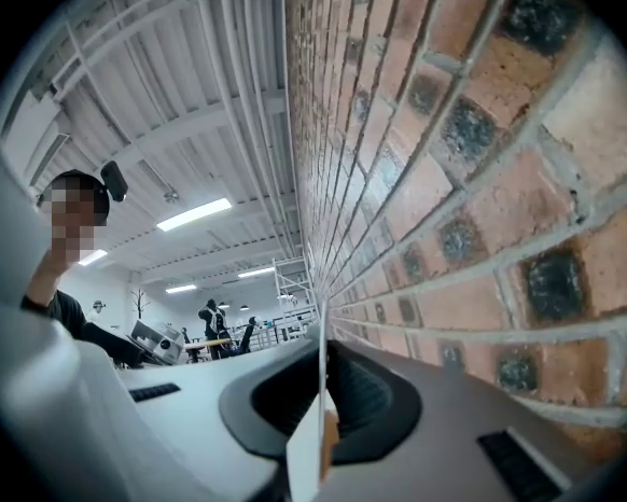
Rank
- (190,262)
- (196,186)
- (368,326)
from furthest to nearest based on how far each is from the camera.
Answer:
1. (190,262)
2. (196,186)
3. (368,326)

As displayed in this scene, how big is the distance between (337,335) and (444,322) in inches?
41.84

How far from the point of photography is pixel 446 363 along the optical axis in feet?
0.428

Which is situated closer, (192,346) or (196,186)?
(192,346)

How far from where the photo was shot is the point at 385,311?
28.4 centimetres

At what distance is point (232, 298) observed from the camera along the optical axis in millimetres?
4753

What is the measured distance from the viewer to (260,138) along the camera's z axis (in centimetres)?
144.3

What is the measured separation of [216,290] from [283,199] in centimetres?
391.1

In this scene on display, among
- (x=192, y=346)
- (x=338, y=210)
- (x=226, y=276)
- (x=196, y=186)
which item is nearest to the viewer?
(x=338, y=210)

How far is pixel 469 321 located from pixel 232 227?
12.711ft

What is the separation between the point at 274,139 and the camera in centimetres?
185.4

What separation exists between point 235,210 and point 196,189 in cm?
77.4

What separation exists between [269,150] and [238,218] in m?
1.608

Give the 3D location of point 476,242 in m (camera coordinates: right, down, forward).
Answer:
(0.127, -0.007, 0.093)

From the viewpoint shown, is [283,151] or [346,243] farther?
[283,151]

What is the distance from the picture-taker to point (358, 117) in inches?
8.58

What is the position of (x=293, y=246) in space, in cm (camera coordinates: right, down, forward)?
(-50.2, -12.3, 407.5)

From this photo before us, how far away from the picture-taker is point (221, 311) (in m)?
3.309

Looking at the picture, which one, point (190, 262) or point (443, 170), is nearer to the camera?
point (443, 170)

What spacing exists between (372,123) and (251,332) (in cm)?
382.6

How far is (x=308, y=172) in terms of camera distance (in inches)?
32.65

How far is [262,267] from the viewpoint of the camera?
15.413 ft

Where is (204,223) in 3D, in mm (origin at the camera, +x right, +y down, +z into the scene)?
(-2120, -539, 2848)
